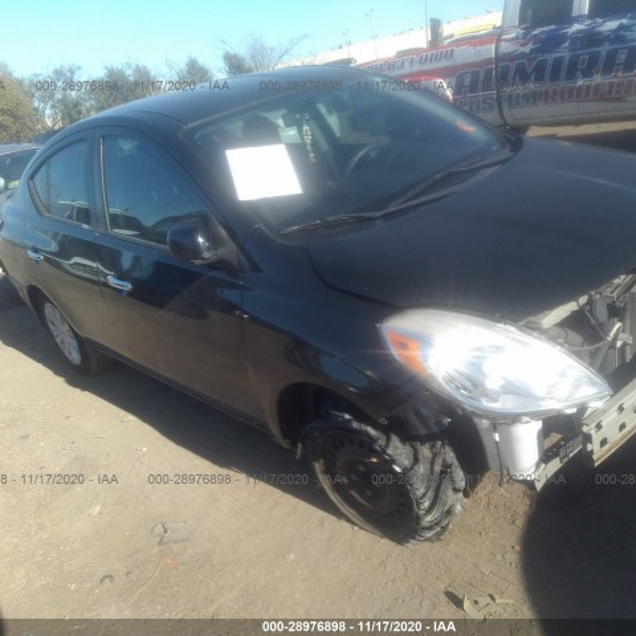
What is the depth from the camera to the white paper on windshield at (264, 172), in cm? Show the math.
Opposite edges: (230, 176), (295, 167)
True size across the line of sight ~ 27.8 cm
Size in pixels = sqrt((295 - 230)**2 + (176 - 167)**2) = 66 px
Focal length ~ 620 px
Distance from the camera = focal length * true size / size in pixels = 620 * 27.8 / 66 = 261.2 cm
